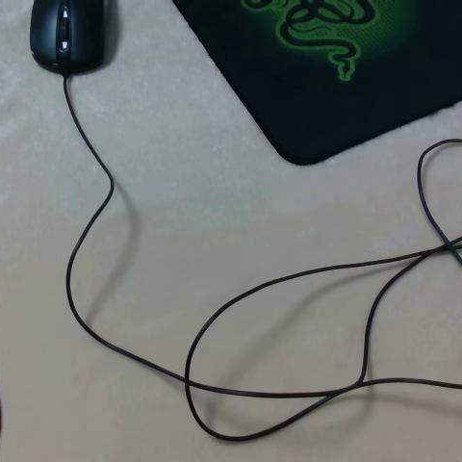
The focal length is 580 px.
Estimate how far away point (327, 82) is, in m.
0.46
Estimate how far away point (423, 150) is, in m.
0.42
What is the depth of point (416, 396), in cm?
33.4
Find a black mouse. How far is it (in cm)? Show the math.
Location: (67, 28)
Endpoints: (30, 37), (104, 37)
Size in pixels = 104 - 30 = 74 px
True size ~ 5.7 cm
Depth = focal length * true size / size in pixels = 580 * 5.7 / 74 = 44.7 cm
